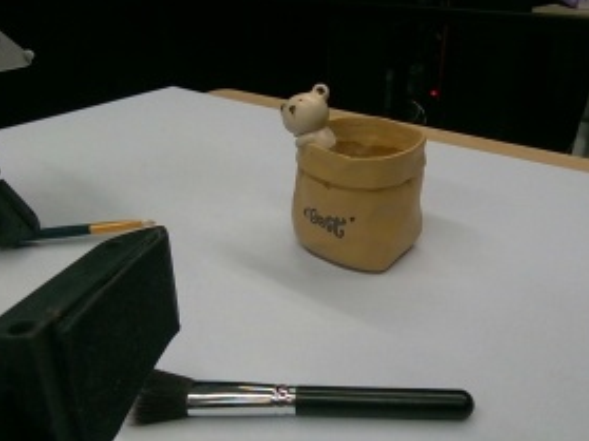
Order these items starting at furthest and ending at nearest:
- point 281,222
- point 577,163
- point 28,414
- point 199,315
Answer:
point 577,163, point 281,222, point 199,315, point 28,414

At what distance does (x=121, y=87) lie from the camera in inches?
55.21

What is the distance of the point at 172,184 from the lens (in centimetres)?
41.7

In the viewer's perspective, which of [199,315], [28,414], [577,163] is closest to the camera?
[28,414]

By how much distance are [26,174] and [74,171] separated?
0.043 m

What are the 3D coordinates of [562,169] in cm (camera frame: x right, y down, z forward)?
(24.9, -4.7, 39.8)

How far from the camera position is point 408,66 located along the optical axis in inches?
77.39

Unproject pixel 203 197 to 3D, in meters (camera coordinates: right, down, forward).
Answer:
(-0.073, -0.019, 0.391)

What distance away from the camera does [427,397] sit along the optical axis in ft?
0.591

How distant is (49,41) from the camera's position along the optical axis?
1204mm

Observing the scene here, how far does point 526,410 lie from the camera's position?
18.3 centimetres

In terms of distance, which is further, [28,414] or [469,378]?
[469,378]

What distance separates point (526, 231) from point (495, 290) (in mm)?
81

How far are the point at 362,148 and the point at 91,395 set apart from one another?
26.3 cm

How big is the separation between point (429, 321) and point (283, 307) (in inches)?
3.16

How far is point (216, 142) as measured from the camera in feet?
1.658

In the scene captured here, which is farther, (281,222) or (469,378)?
(281,222)

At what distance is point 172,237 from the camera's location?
0.337 meters

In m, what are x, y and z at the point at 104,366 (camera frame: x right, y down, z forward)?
(-0.027, 0.021, 0.069)

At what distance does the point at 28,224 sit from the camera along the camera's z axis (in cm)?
33.1

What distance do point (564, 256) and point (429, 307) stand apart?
0.353ft

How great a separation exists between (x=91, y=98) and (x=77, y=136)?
892 millimetres

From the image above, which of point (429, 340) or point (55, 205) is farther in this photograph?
point (55, 205)
